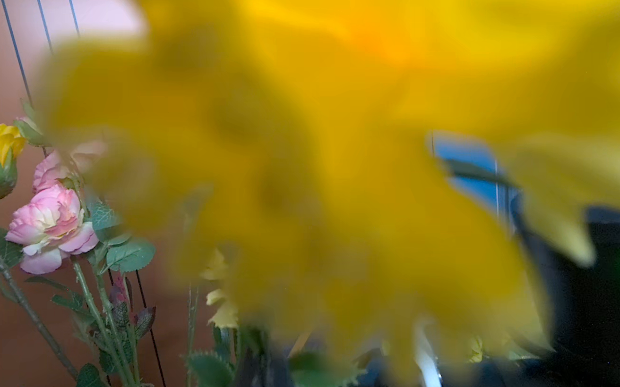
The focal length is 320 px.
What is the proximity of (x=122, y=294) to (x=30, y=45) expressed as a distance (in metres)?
0.324

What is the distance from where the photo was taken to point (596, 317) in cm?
12.2

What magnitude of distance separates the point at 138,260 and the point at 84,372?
8.1 centimetres

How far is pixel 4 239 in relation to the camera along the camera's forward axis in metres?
0.204

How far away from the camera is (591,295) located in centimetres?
12.0

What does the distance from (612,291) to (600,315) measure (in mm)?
10

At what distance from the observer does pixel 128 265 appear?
0.828 ft

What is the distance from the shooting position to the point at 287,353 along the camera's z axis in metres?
0.076

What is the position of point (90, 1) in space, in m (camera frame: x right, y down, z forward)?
(-0.284, -0.233, 0.363)

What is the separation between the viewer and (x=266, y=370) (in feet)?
0.228

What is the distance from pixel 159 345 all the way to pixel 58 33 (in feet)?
1.442

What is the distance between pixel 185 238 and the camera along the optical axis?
2.44 inches

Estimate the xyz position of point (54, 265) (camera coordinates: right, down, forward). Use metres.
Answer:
(-0.192, 0.051, 0.215)

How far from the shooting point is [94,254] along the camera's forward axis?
236 millimetres

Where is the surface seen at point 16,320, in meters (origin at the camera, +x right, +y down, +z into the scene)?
(-0.391, 0.159, 0.377)

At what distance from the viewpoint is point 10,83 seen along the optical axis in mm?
336
